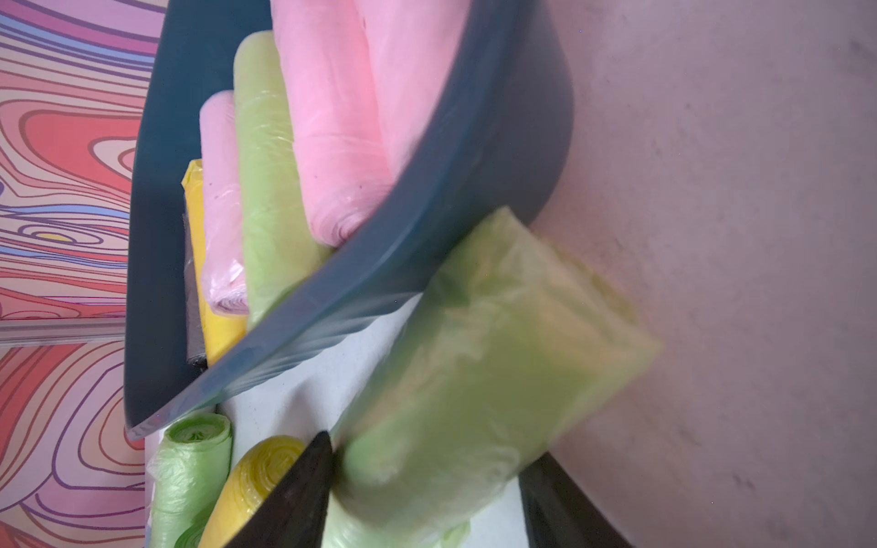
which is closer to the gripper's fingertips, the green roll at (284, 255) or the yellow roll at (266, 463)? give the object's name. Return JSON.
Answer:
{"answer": "green roll"}
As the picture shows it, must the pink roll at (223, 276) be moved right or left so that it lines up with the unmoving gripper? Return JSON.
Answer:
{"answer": "right"}
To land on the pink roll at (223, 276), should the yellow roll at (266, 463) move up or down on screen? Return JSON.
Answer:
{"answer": "up"}
